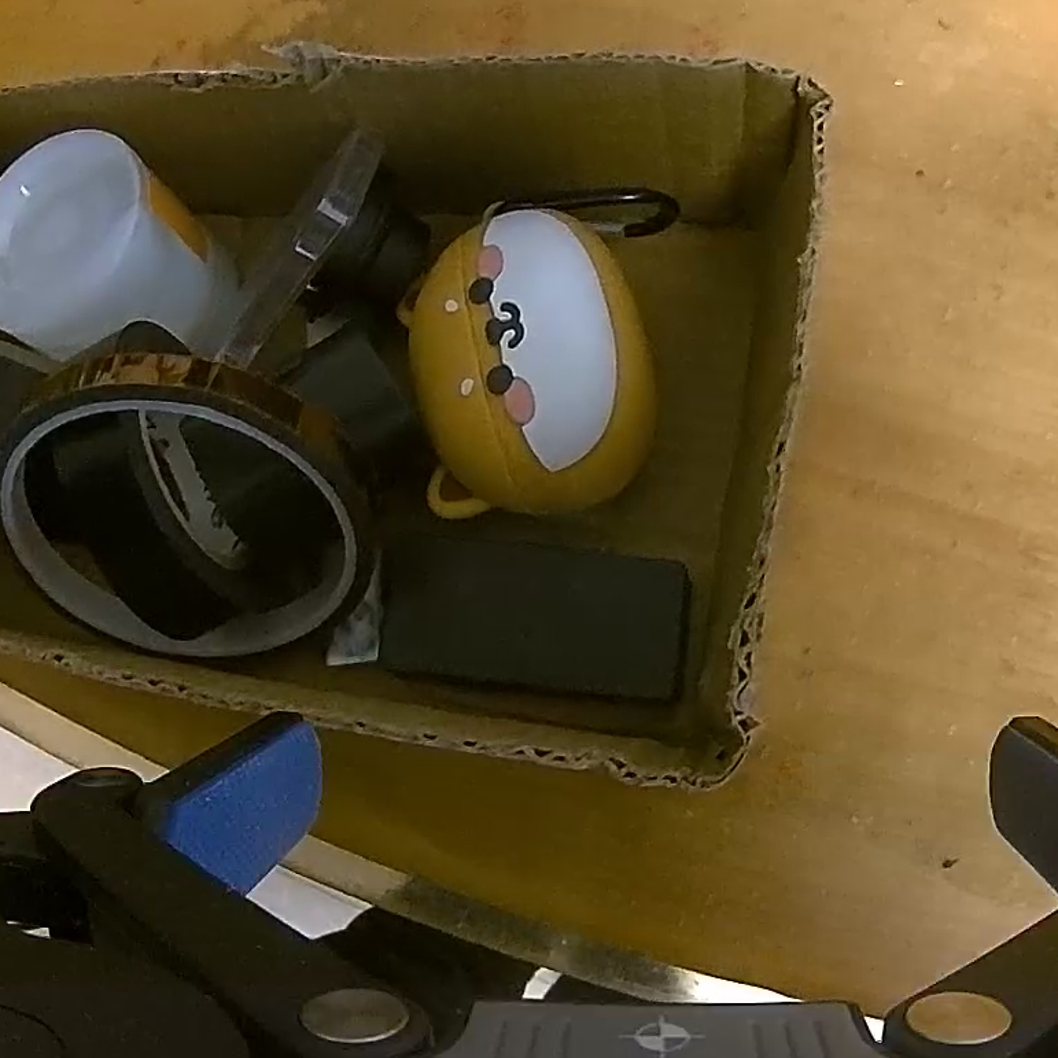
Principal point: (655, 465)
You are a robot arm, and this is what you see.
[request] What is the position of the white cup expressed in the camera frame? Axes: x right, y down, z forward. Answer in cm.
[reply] (-13.7, -5.4, 21.0)
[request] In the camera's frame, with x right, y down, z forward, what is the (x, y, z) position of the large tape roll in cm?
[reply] (-9.9, 0.8, 19.7)
